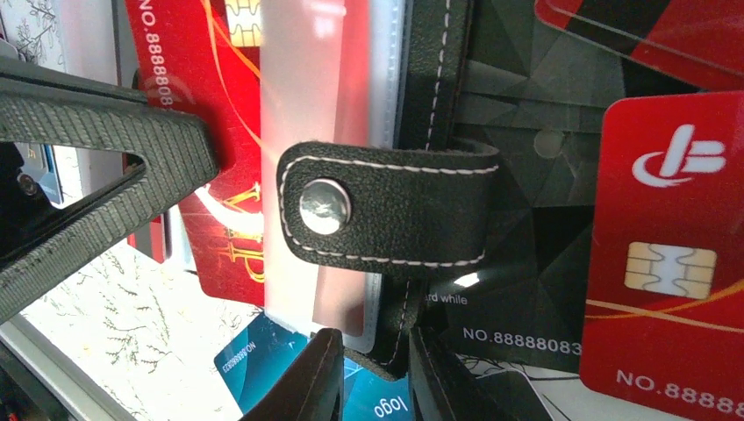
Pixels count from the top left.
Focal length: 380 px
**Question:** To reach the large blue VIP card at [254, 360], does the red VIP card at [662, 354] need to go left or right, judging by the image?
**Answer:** left

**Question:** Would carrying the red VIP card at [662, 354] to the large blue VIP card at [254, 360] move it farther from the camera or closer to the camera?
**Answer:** farther

